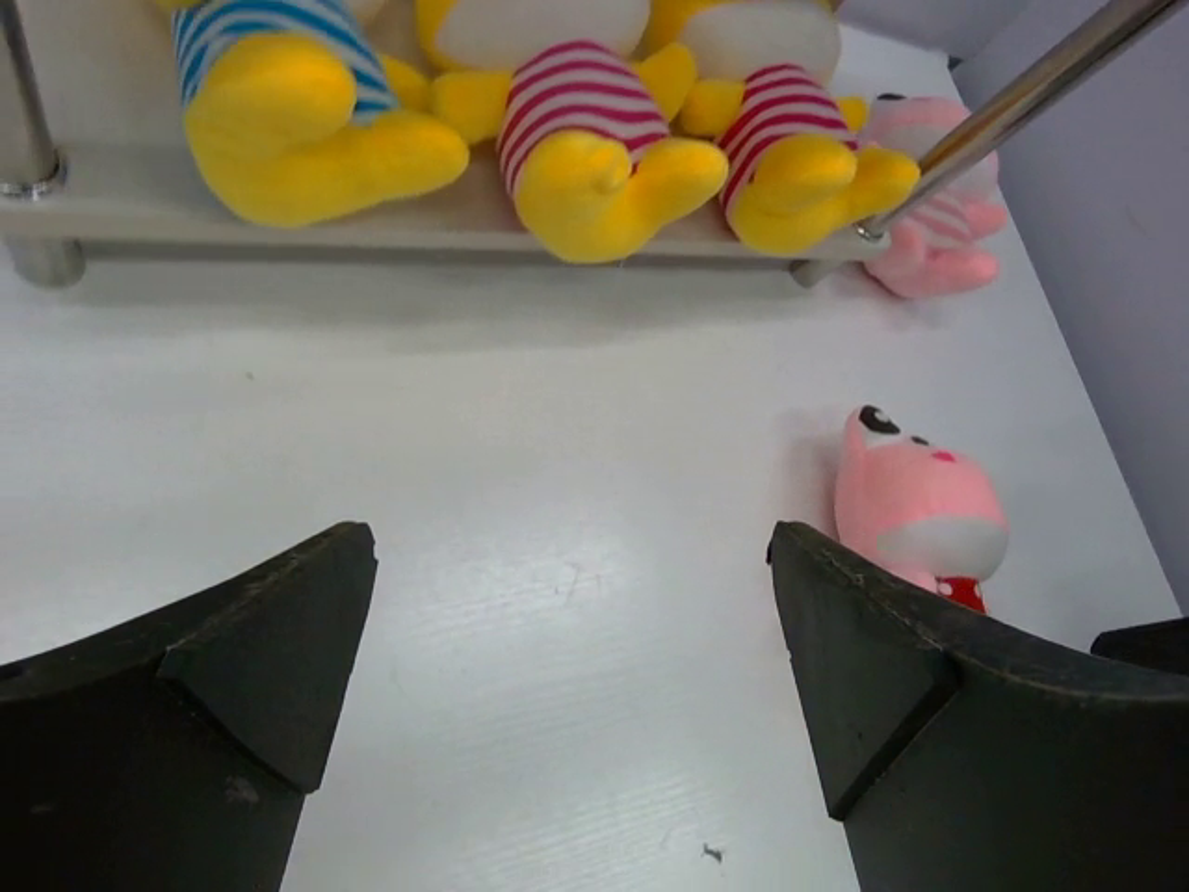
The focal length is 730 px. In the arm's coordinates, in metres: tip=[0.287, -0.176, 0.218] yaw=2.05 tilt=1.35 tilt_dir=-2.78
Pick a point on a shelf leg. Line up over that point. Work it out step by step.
Shelf leg: at (30, 162)
Spot straight below the gripper: (376, 671)
Error right in the image ≈ -0.154 m
Error up in the image ≈ 0.151 m
Image right, in the arm's axes = (cos(yaw), sin(yaw)) = (cos(2.05), sin(2.05)) = (-0.461, 0.887)
Image up, in the arm's axes = (-sin(yaw), cos(yaw)) = (-0.887, -0.461)
Move = error right × image right + error up × image up = -0.154 × (-0.461, 0.887) + 0.151 × (-0.887, -0.461) = (-0.063, -0.206) m
Goal = tip + move = (0.287, -0.176) + (-0.063, -0.206) = (0.224, -0.382) m
Distance to move = √((-0.063)² + (-0.206)²) = 0.215 m
Lined up before moving (within 0.02 m)? 0.215 ≥ 0.02, so no
